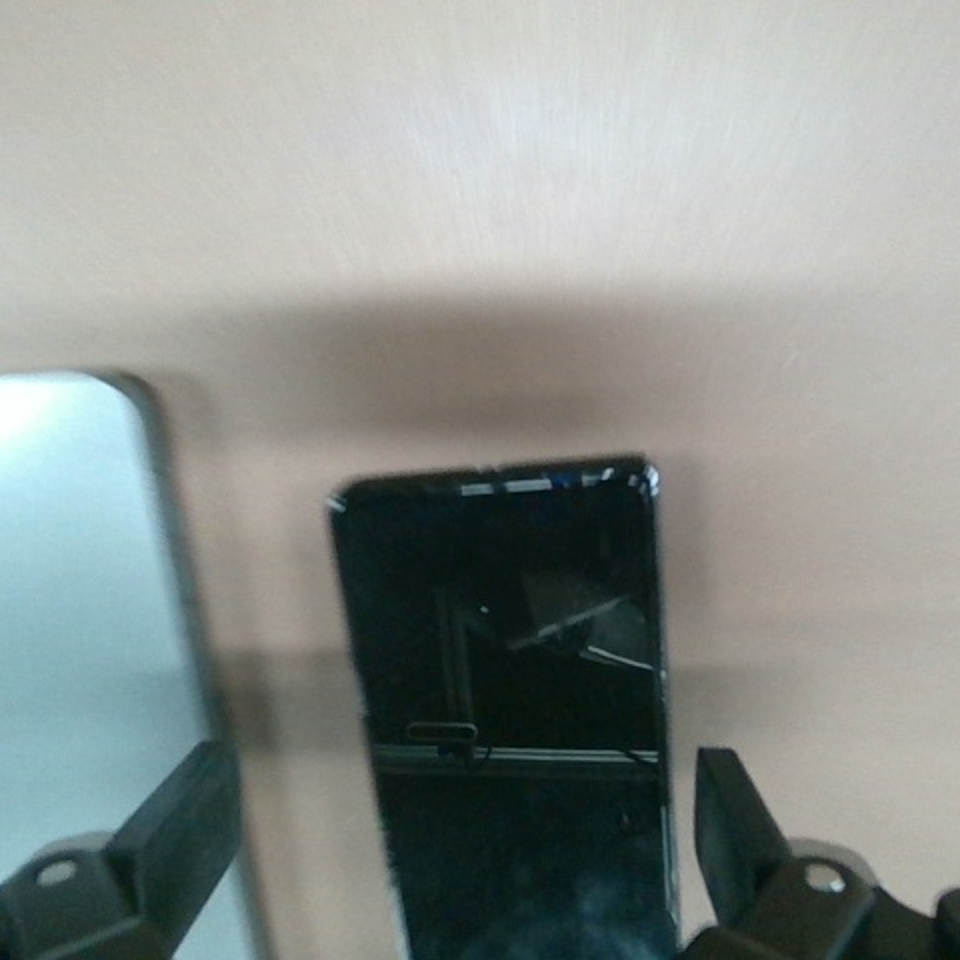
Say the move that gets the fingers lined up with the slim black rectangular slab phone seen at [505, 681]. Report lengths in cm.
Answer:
right by 0.6, then up by 1.7
